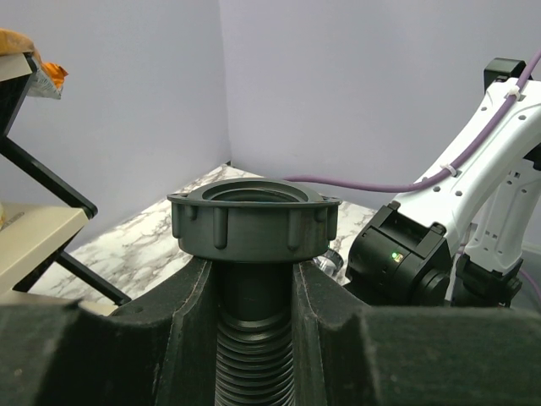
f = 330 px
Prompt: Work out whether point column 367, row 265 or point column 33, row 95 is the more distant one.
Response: point column 33, row 95

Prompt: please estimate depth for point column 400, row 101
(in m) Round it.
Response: 0.78

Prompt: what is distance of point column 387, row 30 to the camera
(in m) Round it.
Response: 0.73

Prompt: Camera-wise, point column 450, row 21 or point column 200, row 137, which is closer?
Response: point column 450, row 21

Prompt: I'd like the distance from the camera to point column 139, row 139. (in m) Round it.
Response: 0.83

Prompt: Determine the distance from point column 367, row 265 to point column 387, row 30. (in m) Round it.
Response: 0.77

